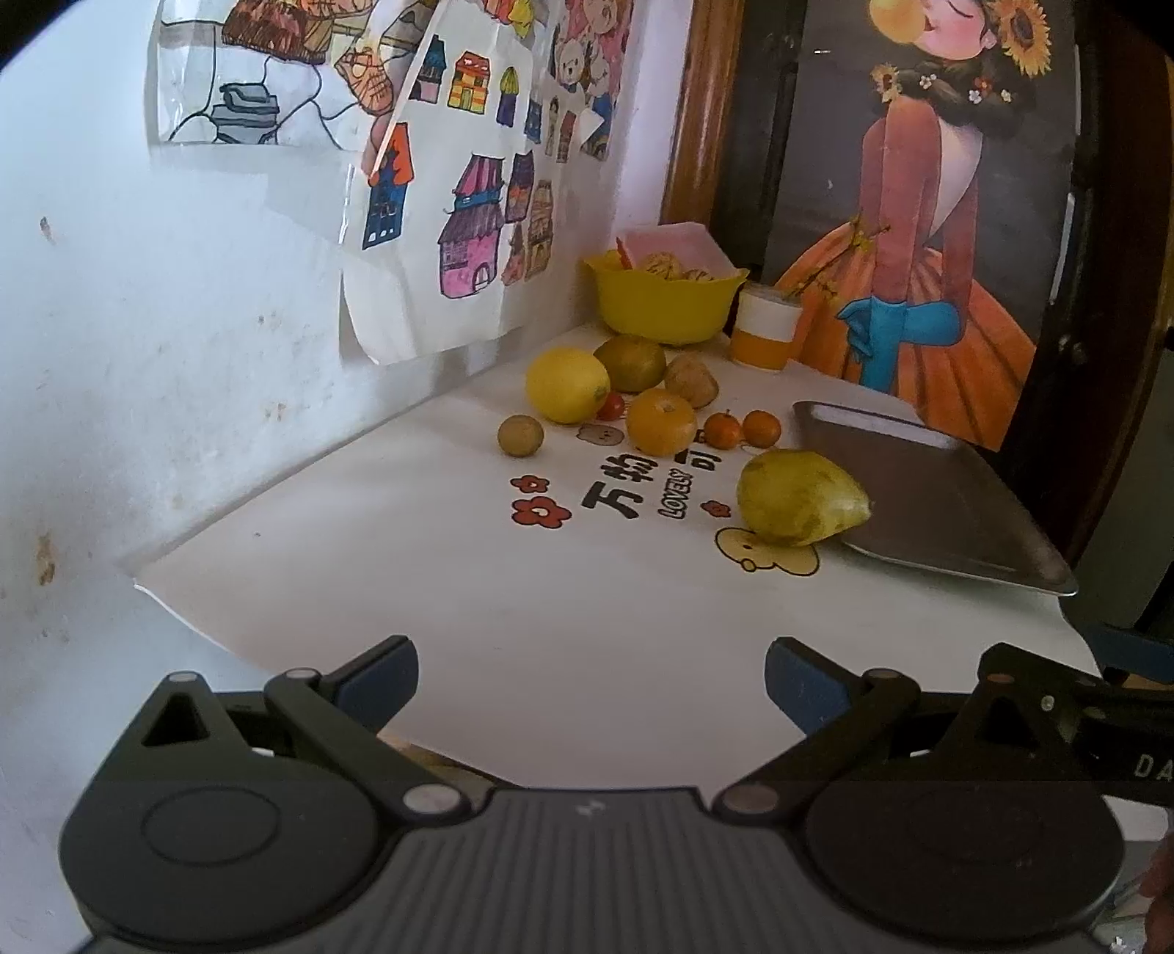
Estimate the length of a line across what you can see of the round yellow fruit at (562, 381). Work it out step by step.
Physical span ≈ 5.8 cm
Edge pixels: (533, 362), (600, 406)
Span in pixels = √((600 - 533)² + (406 - 362)²) = 80 px
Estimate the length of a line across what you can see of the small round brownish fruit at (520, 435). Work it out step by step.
Physical span ≈ 2.8 cm
Edge pixels: (497, 435), (544, 435)
Span in pixels = 544 - 497 = 47 px
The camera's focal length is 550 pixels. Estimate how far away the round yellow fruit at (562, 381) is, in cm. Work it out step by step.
Depth = focal length × physical span / span in pixels = 550 × 5.8 / 80 = 39.9 cm
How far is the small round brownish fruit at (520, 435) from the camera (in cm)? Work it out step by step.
Depth = focal length × physical span / span in pixels = 550 × 2.8 / 47 = 32.8 cm
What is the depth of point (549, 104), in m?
0.414
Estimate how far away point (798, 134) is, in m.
0.771
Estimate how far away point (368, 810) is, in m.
0.054
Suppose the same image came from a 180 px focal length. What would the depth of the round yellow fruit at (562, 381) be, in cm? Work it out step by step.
Depth = focal length × physical span / span in pixels = 180 × 5.8 / 80 = 13.1 cm
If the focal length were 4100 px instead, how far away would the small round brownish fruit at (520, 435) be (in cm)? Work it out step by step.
Depth = focal length × physical span / span in pixels = 4100 × 2.8 / 47 = 244.3 cm
